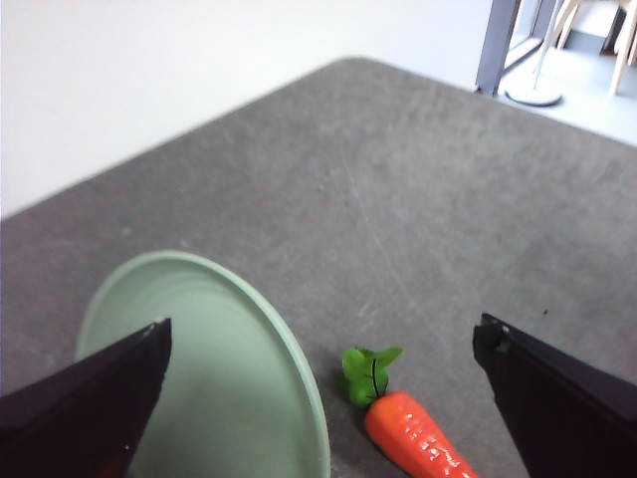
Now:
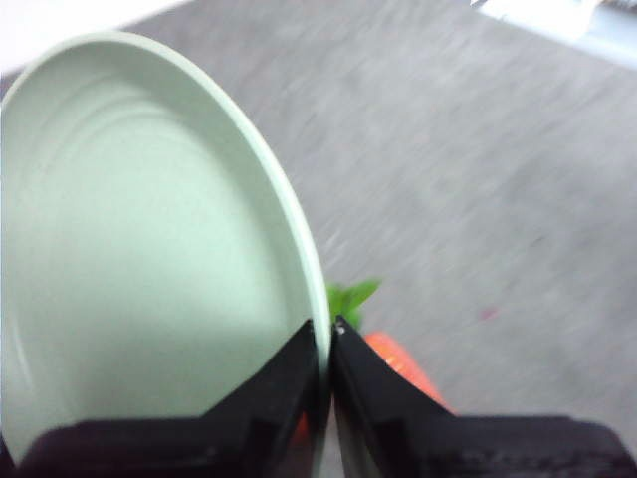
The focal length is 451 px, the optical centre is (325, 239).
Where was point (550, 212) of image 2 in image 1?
[559, 285]
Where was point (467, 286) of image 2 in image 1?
hidden
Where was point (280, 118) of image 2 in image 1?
[320, 203]
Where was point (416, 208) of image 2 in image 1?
[437, 281]
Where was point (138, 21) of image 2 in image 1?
[205, 123]
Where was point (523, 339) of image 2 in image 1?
hidden
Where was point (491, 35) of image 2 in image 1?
[506, 124]
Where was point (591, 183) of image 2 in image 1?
[597, 258]
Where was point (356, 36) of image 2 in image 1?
[386, 130]
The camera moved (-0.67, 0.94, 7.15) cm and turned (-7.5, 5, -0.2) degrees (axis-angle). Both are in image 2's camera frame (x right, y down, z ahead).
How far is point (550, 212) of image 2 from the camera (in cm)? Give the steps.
In image 1: (559, 285)
Lens distortion: small
With the camera's turn undone = (559, 285) rotated by (7.5, -5, 0.2) degrees = (510, 226)
Shift in x = 510 - 550 = -40 px
Pixels from centre = 510 - 325 = 185 px
Depth = (focal length * move right - pixels from centre * move ahead) / shift = (451 * (-0.67) - 185 * 7.15) / (-40) = (-302.17 - 1322.75) / (-40) = -1624.92 / (-40) = 40.6 cm
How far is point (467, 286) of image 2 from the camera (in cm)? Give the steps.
In image 1: hidden, so can't triangulate
Depth by eye: about 34.1 cm
